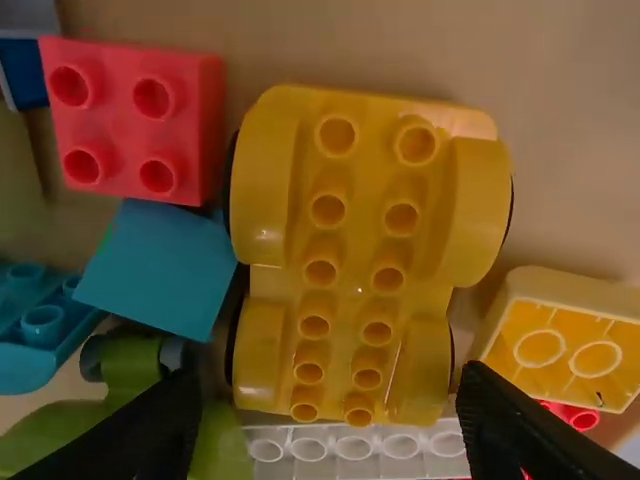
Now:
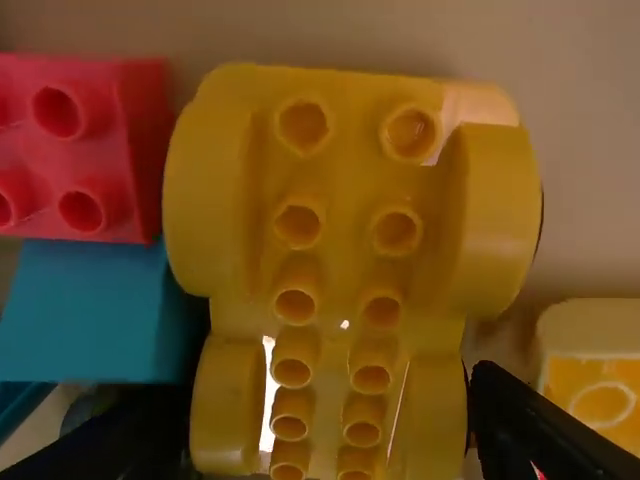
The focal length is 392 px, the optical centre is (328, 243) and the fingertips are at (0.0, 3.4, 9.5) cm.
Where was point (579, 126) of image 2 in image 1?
[546, 135]
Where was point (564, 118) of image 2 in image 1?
[535, 128]
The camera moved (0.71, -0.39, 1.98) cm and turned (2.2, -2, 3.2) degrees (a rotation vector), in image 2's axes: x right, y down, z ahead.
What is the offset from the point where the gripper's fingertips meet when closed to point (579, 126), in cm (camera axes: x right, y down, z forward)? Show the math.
Same point in image 1: (546, 135)
Lens distortion: small
With the camera's turn undone = (546, 135) rotated by (-2.2, 2, -3.2) degrees = (556, 137)
Parallax in x = 556 - 579 = -23 px
Pixels from centre = 556 - 328 = 228 px
Depth = (focal length · move right - pixels from centre · move ahead) / parallax = (392 · 0.71 - 228 · 1.98) / (-23) = (278.32 - 451.44) / (-23) = -173.12 / (-23) = 7.5 cm
Right of the camera = (x - centre x) · depth / focal length = (579 - 328) · 7.5 / 392 = 4.8 cm
Down from the camera = (y - centre y) · depth / focal length = (126 - 243) · 7.5 / 392 = -2.2 cm
From the fingertips = (right, down, depth) - fingertips = (4.8, -2.2, 7.5) - (0.0, 3.4, 9.5) = (4.8, -5.6, -2.0) cm
Between the fingers? no
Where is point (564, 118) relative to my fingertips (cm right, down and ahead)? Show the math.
Same point in image 1: (535, 128)
Lens distortion: small
With the camera's turn undone = (535, 128) rotated by (-2.2, 2, -3.2) degrees = (544, 130)
Parallax in x = 544 - 564 = -20 px
Pixels from centre = 544 - 328 = 216 px
Depth = (focal length · move right - pixels from centre · move ahead) / parallax = (392 · 0.71 - 216 · 1.98) / (-20) = (278.32 - 427.68) / (-20) = -149.36 / (-20) = 7.5 cm
Right of the camera = (x - centre x) · depth / focal length = (564 - 328) · 7.5 / 392 = 4.5 cm
Down from the camera = (y - centre y) · depth / focal length = (118 - 243) · 7.5 / 392 = -2.4 cm
From the fingertips = (right, down, depth) - fingertips = (4.5, -2.4, 7.5) - (0.0, 3.4, 9.5) = (4.5, -5.8, -2.0) cm
Between the fingers? no
